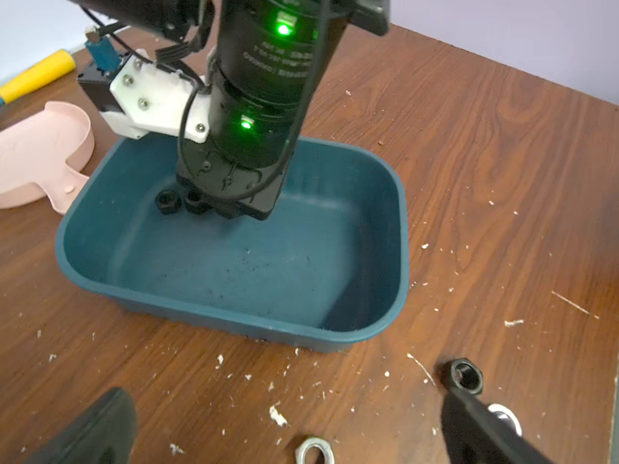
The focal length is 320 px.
### Suppose a calibration error shifted a marker from the black nut at (x=166, y=199) to the pink dustpan at (x=24, y=163). In which direction is the shift, right or left?
left

### If a hook dragged the black nut at (x=166, y=199) horizontally until it reached the nearer side edge of the picture, would it move left or right?
left

### If the robot turned its wrist camera as little as possible so that the pink dustpan at (x=24, y=163) ended up dead centre, would it turn right or left?
left

